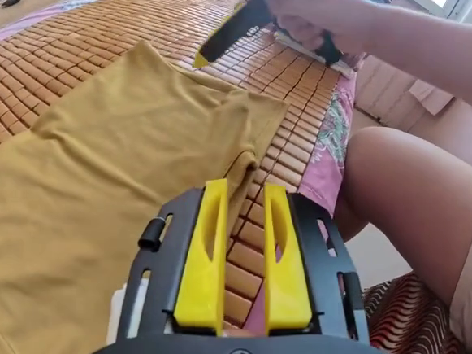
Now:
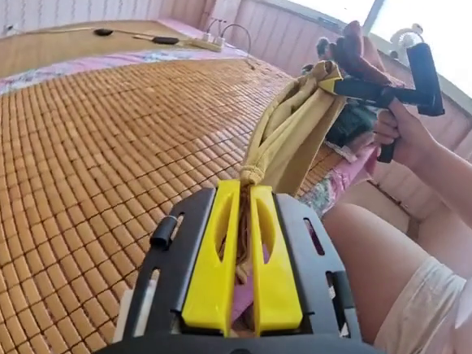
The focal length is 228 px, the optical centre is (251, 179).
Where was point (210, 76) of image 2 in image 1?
[149, 4]
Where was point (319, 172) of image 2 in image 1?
[324, 93]
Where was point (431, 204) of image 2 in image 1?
[412, 117]
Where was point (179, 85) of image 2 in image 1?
[112, 22]
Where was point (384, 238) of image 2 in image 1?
[439, 164]
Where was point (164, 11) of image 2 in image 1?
out of view
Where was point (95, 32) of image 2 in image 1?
[3, 5]
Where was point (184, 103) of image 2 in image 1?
[123, 39]
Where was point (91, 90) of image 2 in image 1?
out of view
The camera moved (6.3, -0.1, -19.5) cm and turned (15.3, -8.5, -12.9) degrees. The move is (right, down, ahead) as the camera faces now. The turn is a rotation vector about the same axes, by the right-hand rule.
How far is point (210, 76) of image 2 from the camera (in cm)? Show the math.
In image 1: (149, 4)
Lens distortion: too large to triangulate
Estimated depth: about 104.3 cm
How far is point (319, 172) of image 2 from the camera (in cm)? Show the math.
In image 1: (324, 93)
Lens distortion: too large to triangulate
Estimated depth: about 72.4 cm
